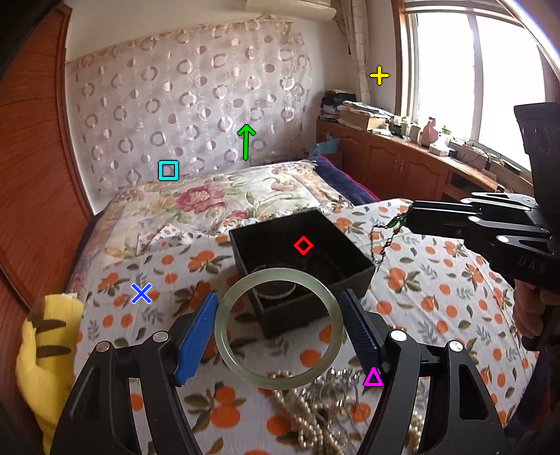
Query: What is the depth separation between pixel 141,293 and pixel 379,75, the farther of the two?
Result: 121.6 centimetres.
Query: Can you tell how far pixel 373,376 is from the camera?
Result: 6.4 centimetres.
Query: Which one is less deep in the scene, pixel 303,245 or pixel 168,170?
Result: Pixel 303,245.
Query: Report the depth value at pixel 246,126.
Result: 183.7 centimetres.
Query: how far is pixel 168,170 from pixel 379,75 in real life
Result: 223.1 centimetres.
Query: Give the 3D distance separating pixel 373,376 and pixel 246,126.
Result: 212.3 centimetres.
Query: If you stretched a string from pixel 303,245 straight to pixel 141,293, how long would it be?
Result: 24.2 centimetres.
